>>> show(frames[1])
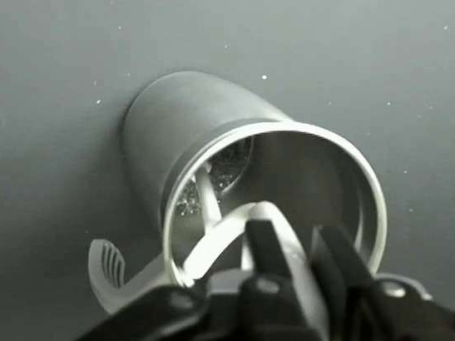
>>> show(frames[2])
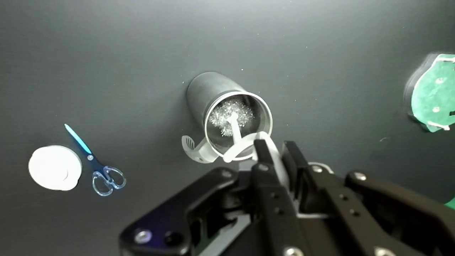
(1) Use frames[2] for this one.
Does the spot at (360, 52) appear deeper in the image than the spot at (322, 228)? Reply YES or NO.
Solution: YES
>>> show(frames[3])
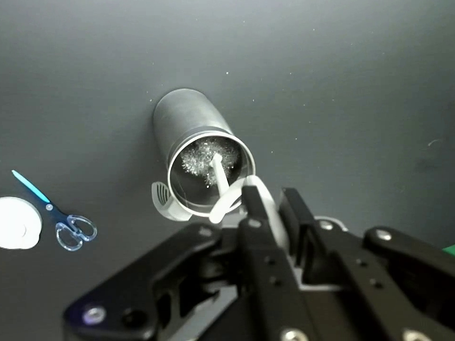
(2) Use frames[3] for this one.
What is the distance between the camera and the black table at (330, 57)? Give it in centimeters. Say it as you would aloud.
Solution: fifty-five centimetres
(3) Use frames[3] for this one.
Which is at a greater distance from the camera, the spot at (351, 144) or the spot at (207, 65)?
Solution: the spot at (351, 144)
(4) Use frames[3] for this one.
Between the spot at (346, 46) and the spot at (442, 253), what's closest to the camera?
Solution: the spot at (442, 253)
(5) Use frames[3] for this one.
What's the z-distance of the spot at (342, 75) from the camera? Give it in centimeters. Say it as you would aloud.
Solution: fifty-seven centimetres
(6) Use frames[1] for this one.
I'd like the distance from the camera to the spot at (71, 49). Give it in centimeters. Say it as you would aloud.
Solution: forty-two centimetres
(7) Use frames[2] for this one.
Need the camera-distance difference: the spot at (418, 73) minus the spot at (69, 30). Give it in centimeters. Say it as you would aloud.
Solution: seventeen centimetres
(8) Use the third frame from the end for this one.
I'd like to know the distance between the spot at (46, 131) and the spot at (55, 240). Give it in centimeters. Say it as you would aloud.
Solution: eight centimetres
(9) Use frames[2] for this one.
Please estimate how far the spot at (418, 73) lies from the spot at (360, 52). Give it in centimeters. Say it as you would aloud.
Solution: seventeen centimetres
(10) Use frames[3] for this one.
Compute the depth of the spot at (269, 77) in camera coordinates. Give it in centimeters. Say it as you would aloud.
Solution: fifty-four centimetres
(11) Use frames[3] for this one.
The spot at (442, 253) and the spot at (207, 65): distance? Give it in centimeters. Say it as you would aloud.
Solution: forty-five centimetres
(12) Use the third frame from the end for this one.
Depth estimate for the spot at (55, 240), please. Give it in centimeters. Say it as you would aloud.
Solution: forty-four centimetres
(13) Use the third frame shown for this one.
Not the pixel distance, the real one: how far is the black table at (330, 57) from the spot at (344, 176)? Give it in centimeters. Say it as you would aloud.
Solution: twenty-two centimetres
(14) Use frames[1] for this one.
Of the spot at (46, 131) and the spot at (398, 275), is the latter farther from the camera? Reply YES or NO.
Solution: YES
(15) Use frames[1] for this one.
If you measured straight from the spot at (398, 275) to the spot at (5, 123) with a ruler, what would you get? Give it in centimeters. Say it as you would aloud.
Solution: thirty-three centimetres
